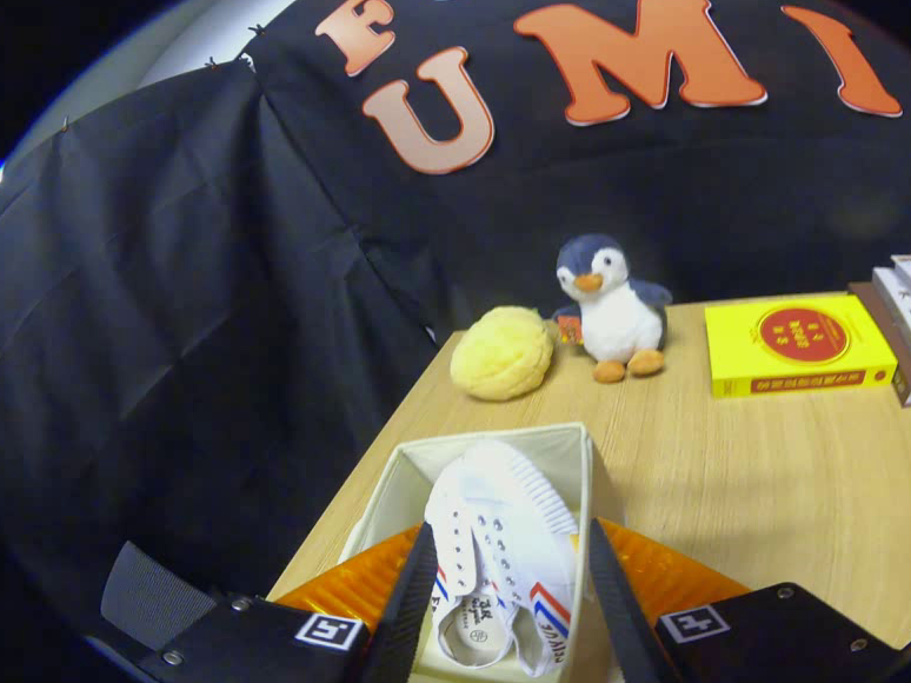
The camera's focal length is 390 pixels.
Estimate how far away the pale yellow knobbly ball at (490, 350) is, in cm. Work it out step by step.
Physical span ~ 14.7 cm
Edges: (458, 342), (551, 366)
Span in the image = sqrt((551 - 458)**2 + (366 - 342)**2) = 96 px
Depth = focal length * physical span / span in the image = 390 * 14.7 / 96 = 59.7 cm
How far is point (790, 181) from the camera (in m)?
0.44
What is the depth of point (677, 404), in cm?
46.7
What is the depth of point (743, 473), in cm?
34.9
